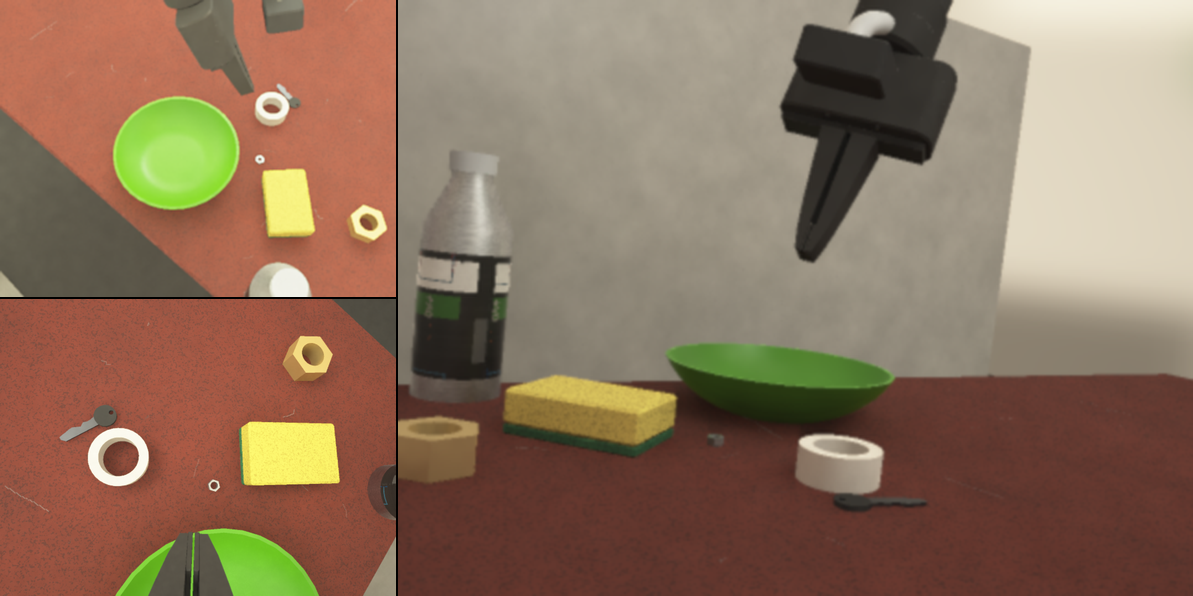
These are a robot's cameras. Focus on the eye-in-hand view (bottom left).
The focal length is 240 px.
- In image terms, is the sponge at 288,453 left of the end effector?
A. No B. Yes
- A
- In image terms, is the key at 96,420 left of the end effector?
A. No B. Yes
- B
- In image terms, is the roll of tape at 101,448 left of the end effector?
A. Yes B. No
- A
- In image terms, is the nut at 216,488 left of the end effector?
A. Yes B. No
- B
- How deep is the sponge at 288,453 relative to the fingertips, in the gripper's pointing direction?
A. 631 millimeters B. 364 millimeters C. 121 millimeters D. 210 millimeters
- C
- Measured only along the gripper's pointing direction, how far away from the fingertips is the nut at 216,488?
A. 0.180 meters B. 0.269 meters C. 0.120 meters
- C
